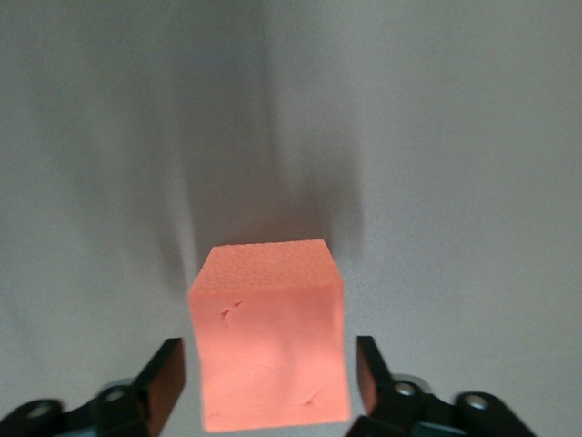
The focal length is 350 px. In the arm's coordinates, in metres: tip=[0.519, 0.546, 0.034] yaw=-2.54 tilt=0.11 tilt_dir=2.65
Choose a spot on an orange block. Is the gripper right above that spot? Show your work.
Orange block: pixel (268, 338)
Where the gripper would land: (270, 348)
Error right in the image ≈ 0.000 m
Error up in the image ≈ 0.019 m
Image right, in the arm's axes = (cos(yaw), sin(yaw)) = (cos(-2.54), sin(-2.54)) = (-0.824, -0.566)
Image up, in the arm's axes = (-sin(yaw), cos(yaw)) = (0.566, -0.824)
Move = error right × image right + error up × image up = 0.000 × (-0.824, -0.566) + 0.019 × (0.566, -0.824) = (0.011, -0.016) m
New position = tip + move = (0.519, 0.546) + (0.011, -0.016) = (0.530, 0.530) m
Distance to move = √(0.011² + (-0.016)²) = 0.019 m
Lined up (within 0.02 m)? 0.019 < 0.02, so yes
